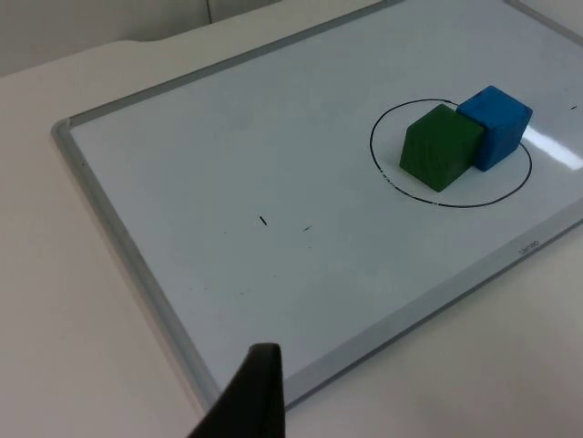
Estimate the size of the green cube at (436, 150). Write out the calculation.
True size ≈ 6.6 cm
Opposite edges: (420, 180), (458, 114)
Size in the image = √((458 − 420)² + (180 − 114)²) = 76 px
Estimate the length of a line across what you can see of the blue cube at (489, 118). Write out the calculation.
True size ≈ 6.5 cm
Opposite edges: (474, 96), (512, 150)
Size in the image = √((512 − 474)² + (150 − 96)²) = 66 px
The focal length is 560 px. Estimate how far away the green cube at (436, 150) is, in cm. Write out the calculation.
Depth = focal length × true size / size in the image = 560 × 6.6 / 76 = 48.6 cm
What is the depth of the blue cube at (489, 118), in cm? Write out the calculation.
Depth = focal length × true size / size in the image = 560 × 6.5 / 66 = 55.2 cm
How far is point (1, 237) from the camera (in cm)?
49.2
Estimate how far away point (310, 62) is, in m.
0.654
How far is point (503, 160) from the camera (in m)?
0.541
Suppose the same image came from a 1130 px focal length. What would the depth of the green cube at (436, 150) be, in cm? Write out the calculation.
Depth = focal length × true size / size in the image = 1130 × 6.6 / 76 = 98.1 cm
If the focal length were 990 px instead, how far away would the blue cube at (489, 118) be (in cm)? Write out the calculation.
Depth = focal length × true size / size in the image = 990 × 6.5 / 66 = 97.5 cm
